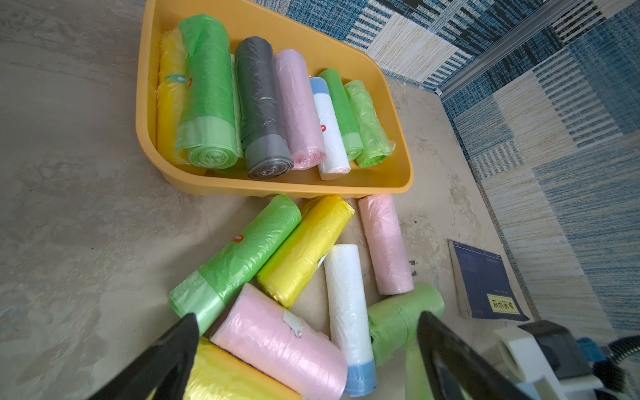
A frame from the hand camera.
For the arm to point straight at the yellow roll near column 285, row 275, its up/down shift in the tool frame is 0.083 m down.
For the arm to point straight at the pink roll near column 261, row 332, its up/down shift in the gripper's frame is 0.098 m down.
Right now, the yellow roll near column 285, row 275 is 0.135 m from the gripper tips.
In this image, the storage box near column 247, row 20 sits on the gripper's left.
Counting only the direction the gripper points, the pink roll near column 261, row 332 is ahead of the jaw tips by 0.059 m.
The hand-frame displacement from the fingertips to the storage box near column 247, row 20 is 0.081 m left, 0.147 m up and 0.302 m forward.
